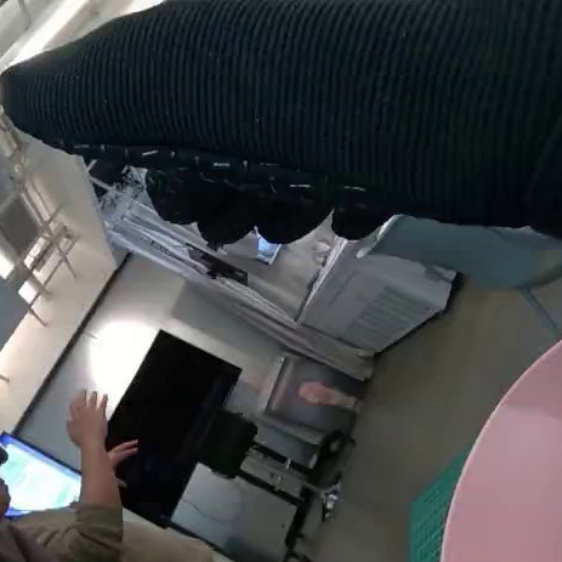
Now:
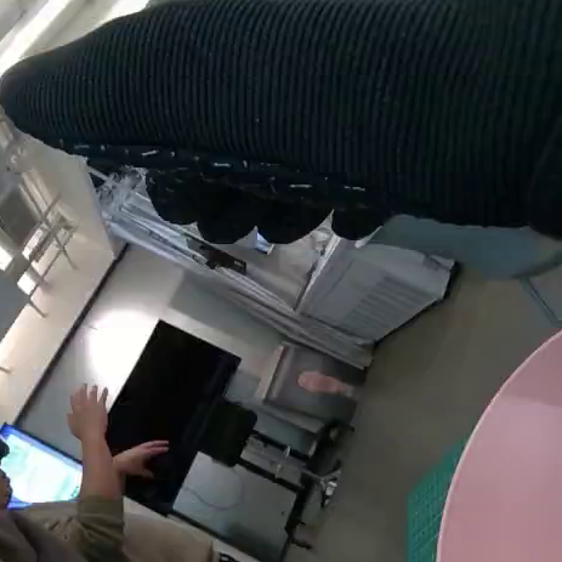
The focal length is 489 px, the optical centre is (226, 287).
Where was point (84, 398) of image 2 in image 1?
[83, 404]
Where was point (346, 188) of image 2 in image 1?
on the gripper
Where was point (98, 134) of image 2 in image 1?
on the gripper
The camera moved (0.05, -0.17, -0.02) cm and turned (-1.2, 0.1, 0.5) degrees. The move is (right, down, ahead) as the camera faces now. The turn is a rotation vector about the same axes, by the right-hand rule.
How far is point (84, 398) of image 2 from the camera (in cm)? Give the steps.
Match in image 1: (83, 404)
Lens distortion: small
Corrected for the turn = (83, 404) rotated by (1.2, -0.1, -0.5) degrees = (84, 395)
Disparity in y = 395 - 398 = -3 px, too small to triangulate
Estimated depth: about 106.0 cm
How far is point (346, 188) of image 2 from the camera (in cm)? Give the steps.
Match in image 1: it moves with the camera, so can't triangulate
Estimated depth: about 8.4 cm
